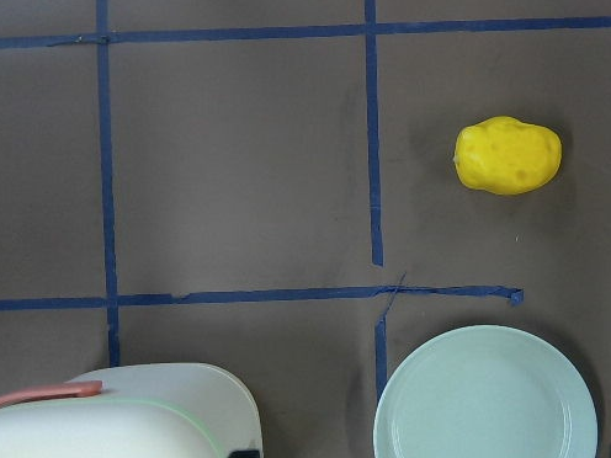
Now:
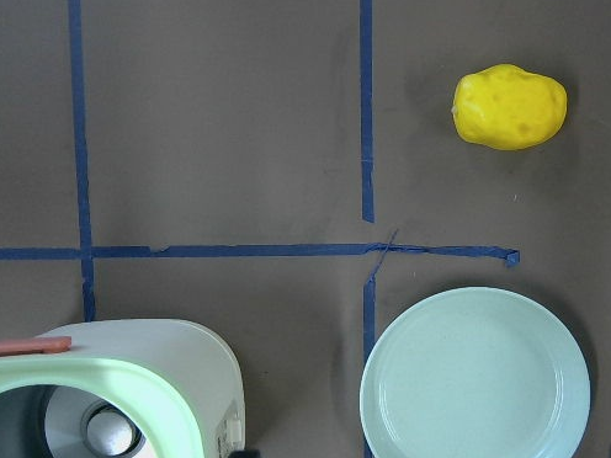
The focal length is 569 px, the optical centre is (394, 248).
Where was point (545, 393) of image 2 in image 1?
[553, 427]
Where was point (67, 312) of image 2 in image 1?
[93, 358]
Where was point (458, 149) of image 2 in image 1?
[461, 195]
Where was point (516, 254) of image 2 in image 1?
[520, 292]
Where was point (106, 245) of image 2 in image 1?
[131, 294]
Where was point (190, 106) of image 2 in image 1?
[209, 162]
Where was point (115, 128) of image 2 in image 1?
[140, 184]
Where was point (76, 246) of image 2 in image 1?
[103, 295]
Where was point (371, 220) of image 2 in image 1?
[380, 264]
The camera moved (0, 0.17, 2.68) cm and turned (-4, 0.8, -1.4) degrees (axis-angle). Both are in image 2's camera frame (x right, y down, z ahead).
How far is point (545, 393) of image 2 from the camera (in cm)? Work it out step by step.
Match in image 1: (553, 427)
Lens distortion: small
Without the rotation = (553, 427) rotated by (4, -0.8, 1.4) degrees = (538, 387)
Parallax in x = 538 − 545 = -7 px, too small to triangulate
Estimated depth ≈ 51.3 cm
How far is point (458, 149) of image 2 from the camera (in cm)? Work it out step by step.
Match in image 1: (461, 195)
Lens distortion: small
Without the rotation = (461, 195) rotated by (4, -0.8, 1.4) degrees = (455, 156)
Parallax in y = 156 − 149 = 7 px, too small to triangulate
Estimated depth ≈ 49.5 cm
